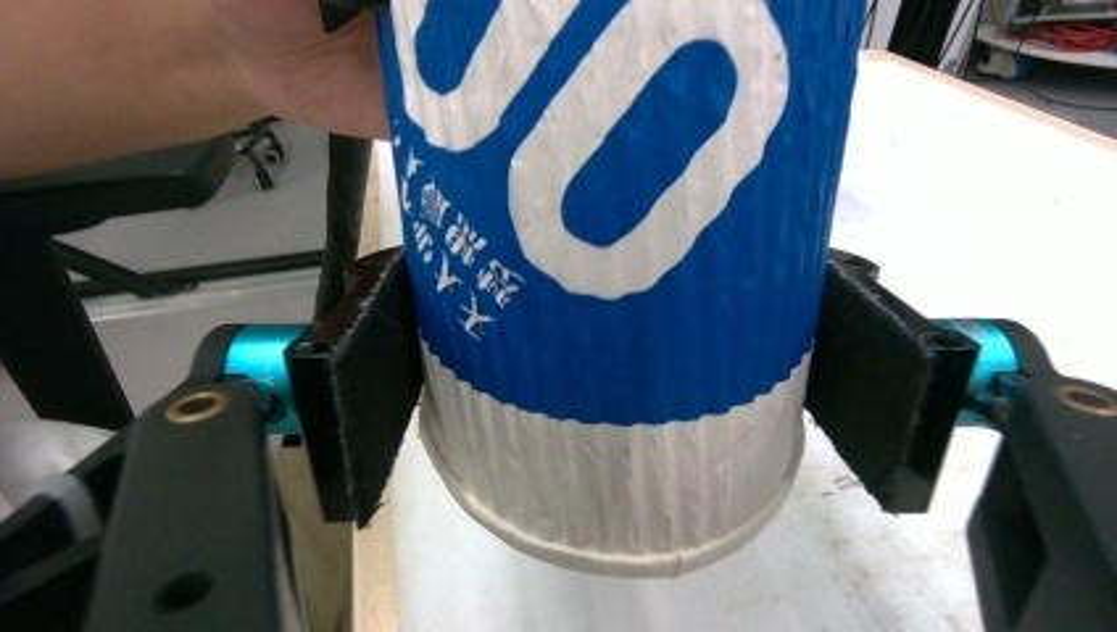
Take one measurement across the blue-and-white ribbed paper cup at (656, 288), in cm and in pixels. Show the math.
Real size ≈ 6.0 cm
Opposite edges: (414, 288), (820, 288)
Size in the image = 820 − 414 = 406 px
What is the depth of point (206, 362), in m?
0.082
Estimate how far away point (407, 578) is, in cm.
19.0
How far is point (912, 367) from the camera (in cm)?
7.4
